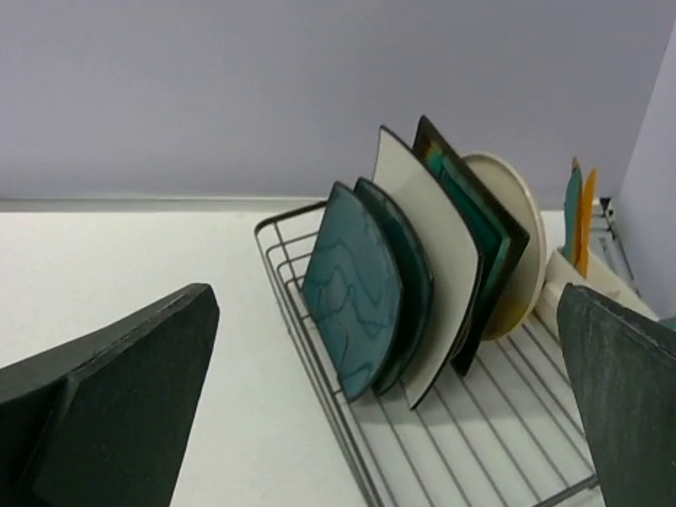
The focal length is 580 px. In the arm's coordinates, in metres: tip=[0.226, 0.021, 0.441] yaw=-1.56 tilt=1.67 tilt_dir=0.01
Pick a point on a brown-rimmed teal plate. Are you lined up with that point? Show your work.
Brown-rimmed teal plate: at (489, 222)
Spot straight below the gripper: below the image
Offset right in the image: about 0.077 m
Offset up in the image: about 0.256 m
Image right, in the arm's axes = (cos(yaw), sin(yaw)) = (cos(-1.56), sin(-1.56)) = (0.011, -1.000)
Image up, in the arm's axes = (-sin(yaw), cos(yaw)) = (1.000, 0.011)
Move = offset right * image right + offset up * image up = 0.077 * (0.011, -1.000) + 0.256 * (1.000, 0.011) = (0.257, -0.074) m
New position = tip + move = (0.226, 0.021) + (0.257, -0.074) = (0.483, -0.053) m
Distance to move = sqrt(0.257^2 + (-0.074)^2) = 0.267 m
Lined up (within 0.02 m)? 0.267 >= 0.02, so no
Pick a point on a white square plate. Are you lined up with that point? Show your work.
White square plate: at (445, 250)
Spot straight below the gripper: below the image
Offset right in the image: about 0.042 m
Offset up in the image: about 0.259 m
Image right, in the arm's axes = (cos(yaw), sin(yaw)) = (cos(-1.56), sin(-1.56)) = (0.011, -1.000)
Image up, in the arm's axes = (-sin(yaw), cos(yaw)) = (1.000, 0.011)
Move = offset right * image right + offset up * image up = 0.042 * (0.011, -1.000) + 0.259 * (1.000, 0.011) = (0.259, -0.039) m
New position = tip + move = (0.226, 0.021) + (0.259, -0.039) = (0.485, -0.018) m
Distance to move = sqrt(0.259^2 + (-0.039)^2) = 0.262 m
Lined up (within 0.02 m)? 0.262 >= 0.02, so no
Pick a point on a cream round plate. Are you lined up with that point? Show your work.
Cream round plate: at (532, 262)
Spot straight below the gripper: below the image
Offset right in the image: about 0.123 m
Offset up in the image: about 0.264 m
Image right, in the arm's axes = (cos(yaw), sin(yaw)) = (cos(-1.56), sin(-1.56)) = (0.011, -1.000)
Image up, in the arm's axes = (-sin(yaw), cos(yaw)) = (1.000, 0.011)
Move = offset right * image right + offset up * image up = 0.123 * (0.011, -1.000) + 0.264 * (1.000, 0.011) = (0.265, -0.120) m
New position = tip + move = (0.226, 0.021) + (0.265, -0.120) = (0.491, -0.099) m
Distance to move = sqrt(0.265^2 + (-0.120)^2) = 0.291 m
Lined up (within 0.02 m)? 0.291 >= 0.02, so no
